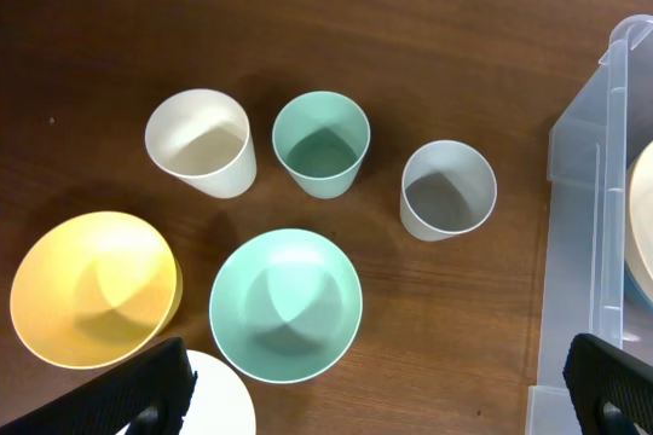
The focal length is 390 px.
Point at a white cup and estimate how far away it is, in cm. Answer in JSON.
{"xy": [448, 180], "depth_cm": 37.4}
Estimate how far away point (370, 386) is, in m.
0.345
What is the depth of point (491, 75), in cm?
44.3
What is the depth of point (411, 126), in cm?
41.6
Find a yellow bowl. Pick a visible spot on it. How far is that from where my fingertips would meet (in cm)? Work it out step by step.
Where the fingertips would meet: at (379, 357), depth ≈ 9.5 cm
Yellow bowl: at (98, 285), depth ≈ 34.3 cm
Forward = object depth - fingertip depth = 34.3 - 9.5 = 24.8 cm
Right of the fingertips ≈ -25.0 cm
Down from the fingertips ≈ 2.6 cm
Total distance = √(forward² + right² + down²) = √(24.8² + (-25.0)² + 2.6²) = 35.3 cm
